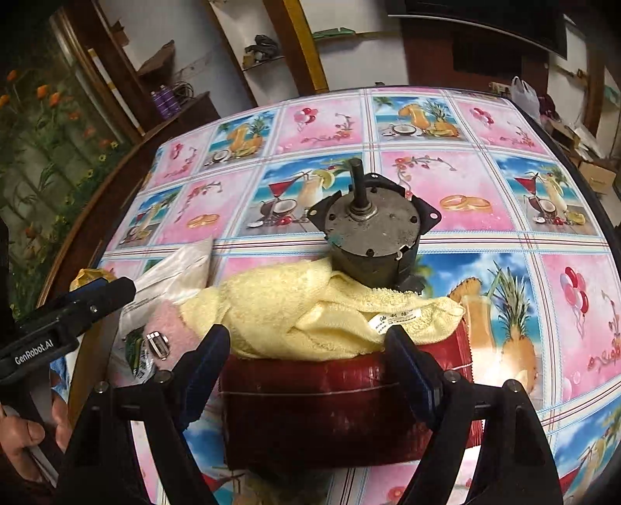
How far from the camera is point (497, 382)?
10.3 cm

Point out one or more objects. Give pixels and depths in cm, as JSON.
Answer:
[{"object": "bench", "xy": [465, 186], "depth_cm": 19.1}, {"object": "red pack", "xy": [330, 408], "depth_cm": 10.9}, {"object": "red packet", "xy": [310, 411], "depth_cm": 11.0}, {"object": "metal motor", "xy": [368, 233], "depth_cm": 12.5}, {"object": "yellow towel", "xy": [310, 310], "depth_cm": 13.4}]

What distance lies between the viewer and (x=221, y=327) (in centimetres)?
10.6

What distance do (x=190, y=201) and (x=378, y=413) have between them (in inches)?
13.42

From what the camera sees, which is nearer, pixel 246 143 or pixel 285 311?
pixel 285 311

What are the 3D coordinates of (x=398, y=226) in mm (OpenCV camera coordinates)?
(50, -20, 124)

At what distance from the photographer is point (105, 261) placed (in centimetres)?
32.0

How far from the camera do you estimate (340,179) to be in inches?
9.42

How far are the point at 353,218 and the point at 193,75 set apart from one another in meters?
1.743

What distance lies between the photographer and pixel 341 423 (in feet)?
0.339

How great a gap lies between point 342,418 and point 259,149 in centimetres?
34.6

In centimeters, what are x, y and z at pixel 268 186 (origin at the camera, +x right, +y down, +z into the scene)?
(-4.7, -9.0, 26.9)

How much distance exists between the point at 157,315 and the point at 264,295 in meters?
0.104

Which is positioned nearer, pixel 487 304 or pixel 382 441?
pixel 382 441

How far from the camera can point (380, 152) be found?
251 millimetres

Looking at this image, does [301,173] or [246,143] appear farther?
[246,143]

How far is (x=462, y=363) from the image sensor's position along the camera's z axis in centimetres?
10.8

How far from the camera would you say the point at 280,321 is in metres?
0.125
